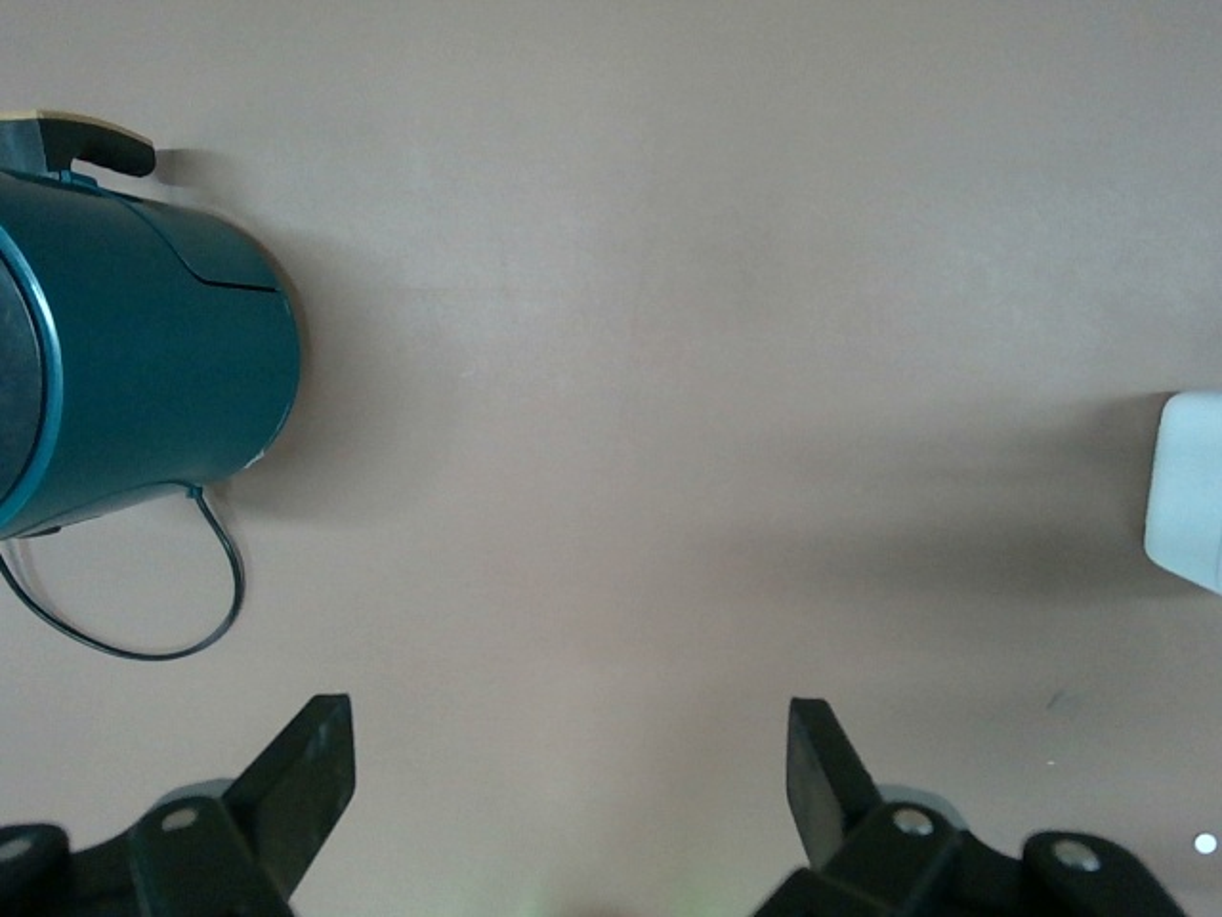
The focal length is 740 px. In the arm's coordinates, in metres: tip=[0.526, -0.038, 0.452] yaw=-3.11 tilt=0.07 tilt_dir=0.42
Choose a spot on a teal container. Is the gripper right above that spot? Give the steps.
Teal container: pixel (149, 358)
Spot straight below the gripper: (640, 478)
Gap right in the picture ≈ -0.278 m
Gap up in the picture ≈ 0.101 m
Picture right, in the arm's axes = (cos(yaw), sin(yaw)) = (cos(-3.11), sin(-3.11)) = (-1.000, -0.032)
Picture up, in the arm's axes = (-sin(yaw), cos(yaw)) = (0.032, -1.000)
Move = gap right · picture right + gap up · picture up = -0.278 · (-1.000, -0.032) + 0.101 · (0.032, -1.000) = (0.281, -0.092) m
New position = tip + move = (0.526, -0.038) + (0.281, -0.092) = (0.807, -0.130) m
Distance to move = √(0.281² + (-0.092)²) = 0.296 m
Lined up (within 0.02 m)? 0.296 ≥ 0.02, so no
